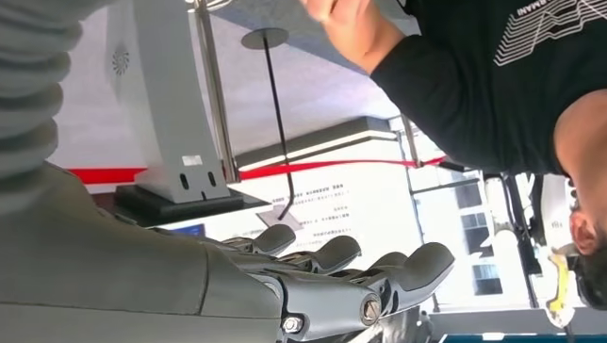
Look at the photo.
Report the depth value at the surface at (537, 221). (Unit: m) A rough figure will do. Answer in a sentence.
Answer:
Along the camera's viewing axis, the surface at (537, 221) is 1.6 metres out.
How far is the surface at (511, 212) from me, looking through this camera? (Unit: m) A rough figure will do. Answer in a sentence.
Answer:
The estimated depth of the surface at (511, 212) from the camera is 1.7 metres.
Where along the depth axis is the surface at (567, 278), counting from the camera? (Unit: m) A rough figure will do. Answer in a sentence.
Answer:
In camera coordinates, the surface at (567, 278) has a depth of 1.5 metres.
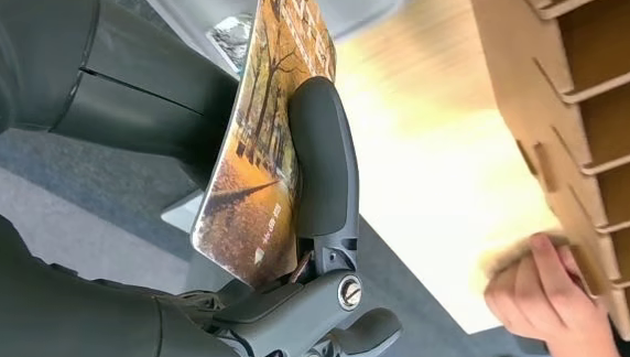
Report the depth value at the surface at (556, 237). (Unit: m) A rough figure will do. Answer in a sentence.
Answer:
Along the camera's viewing axis, the surface at (556, 237) is 0.4 metres out.
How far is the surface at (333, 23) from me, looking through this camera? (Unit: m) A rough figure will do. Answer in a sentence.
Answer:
The estimated depth of the surface at (333, 23) from the camera is 0.2 metres.
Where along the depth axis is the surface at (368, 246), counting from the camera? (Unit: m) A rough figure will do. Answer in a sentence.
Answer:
In camera coordinates, the surface at (368, 246) has a depth of 2.0 metres.
